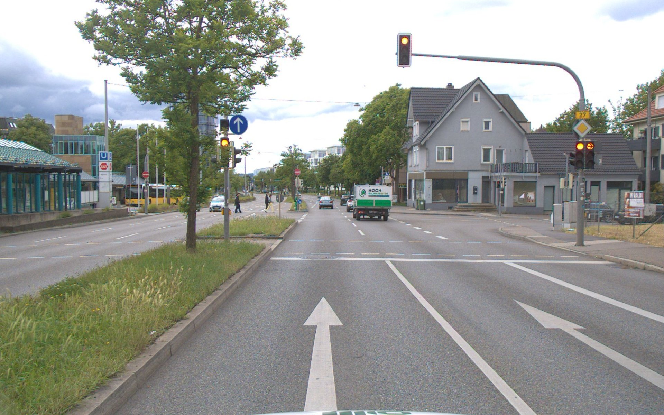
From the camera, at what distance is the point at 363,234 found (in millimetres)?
22535

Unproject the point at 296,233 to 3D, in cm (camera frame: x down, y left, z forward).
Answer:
(112, 166, 2262)

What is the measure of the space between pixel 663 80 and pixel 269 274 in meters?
66.8

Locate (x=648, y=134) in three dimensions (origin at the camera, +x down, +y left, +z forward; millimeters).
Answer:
(-5827, -27414, 49136)

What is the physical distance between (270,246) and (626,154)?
44855 mm

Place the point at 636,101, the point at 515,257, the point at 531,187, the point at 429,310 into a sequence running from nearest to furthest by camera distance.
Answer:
1. the point at 429,310
2. the point at 515,257
3. the point at 531,187
4. the point at 636,101

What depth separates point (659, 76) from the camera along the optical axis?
63.5 m

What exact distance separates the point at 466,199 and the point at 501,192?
6.90 meters

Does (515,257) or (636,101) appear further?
(636,101)

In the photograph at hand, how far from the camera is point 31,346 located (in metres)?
4.55

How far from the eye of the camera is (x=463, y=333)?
6.52 metres

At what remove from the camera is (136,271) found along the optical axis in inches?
351

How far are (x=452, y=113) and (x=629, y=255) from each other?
3978 cm

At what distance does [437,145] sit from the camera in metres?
53.3

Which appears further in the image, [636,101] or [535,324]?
[636,101]

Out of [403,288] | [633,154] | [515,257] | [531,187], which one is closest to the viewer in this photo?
[403,288]

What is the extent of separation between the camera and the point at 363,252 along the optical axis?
51.5 ft

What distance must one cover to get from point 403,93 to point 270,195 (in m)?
27.5

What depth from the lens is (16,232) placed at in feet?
85.9

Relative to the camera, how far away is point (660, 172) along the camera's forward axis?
178ft

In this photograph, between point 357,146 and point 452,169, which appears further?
point 357,146

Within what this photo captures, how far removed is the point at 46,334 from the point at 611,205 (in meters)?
20.3

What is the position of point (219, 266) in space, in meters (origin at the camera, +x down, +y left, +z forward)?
(1.04, 2.06, 9.75)
